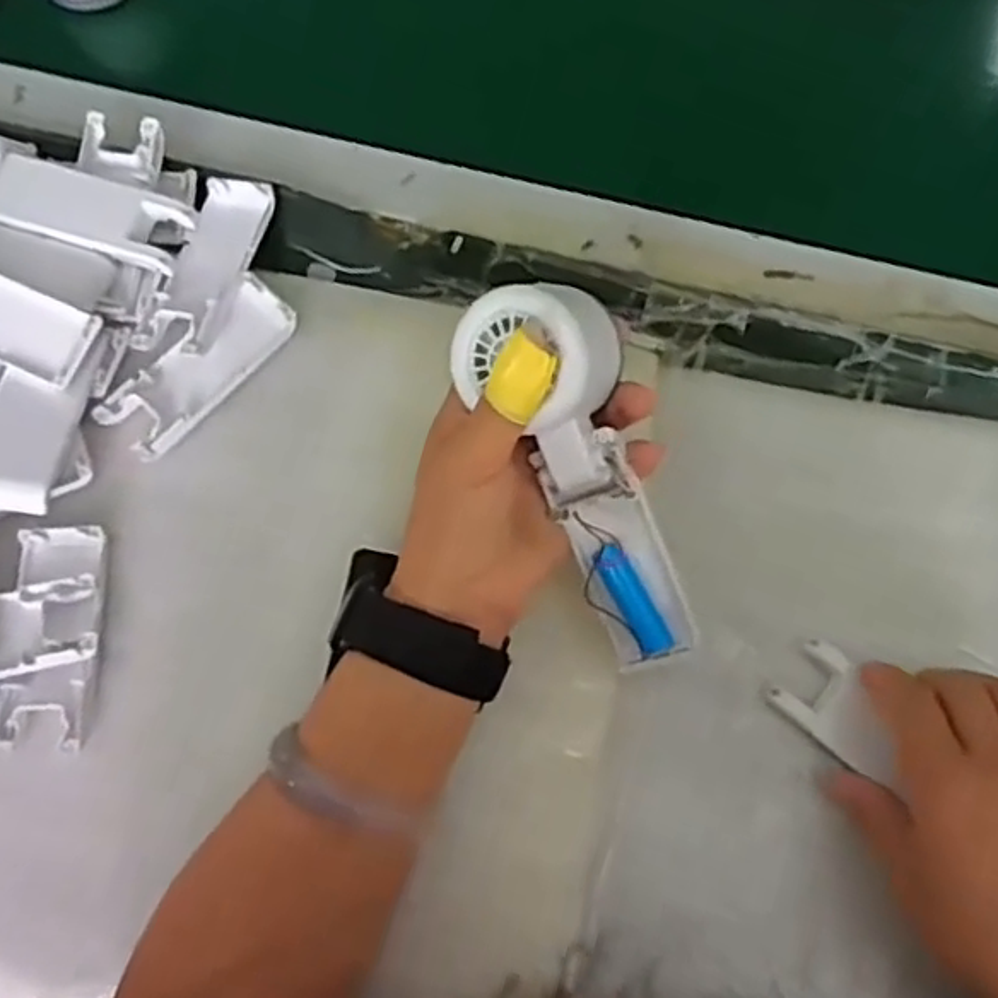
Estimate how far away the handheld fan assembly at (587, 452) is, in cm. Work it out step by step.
Opposite edges: (530, 282), (625, 666)
Physical span ≈ 16.0 cm
Span in the image = √((625 − 530)² + (666 − 282)²) = 396 px
Focal length ≈ 950 px
Depth = focal length × physical span ÷ span in the image = 950 × 16.0 ÷ 396 = 38.4 cm
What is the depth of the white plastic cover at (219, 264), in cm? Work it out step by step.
Opposite edges: (263, 183), (198, 348)
Physical span ≈ 9.2 cm
Span in the image = √((263 − 198)² + (348 − 183)²) = 177 px
Depth = focal length × physical span ÷ span in the image = 950 × 9.2 ÷ 177 = 49.4 cm
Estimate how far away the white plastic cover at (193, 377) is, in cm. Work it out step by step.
Opposite edges: (100, 424), (263, 282)
Physical span ≈ 10.9 cm
Span in the image = √((263 − 100)² + (424 − 282)²) = 216 px
Depth = focal length × physical span ÷ span in the image = 950 × 10.9 ÷ 216 = 47.9 cm
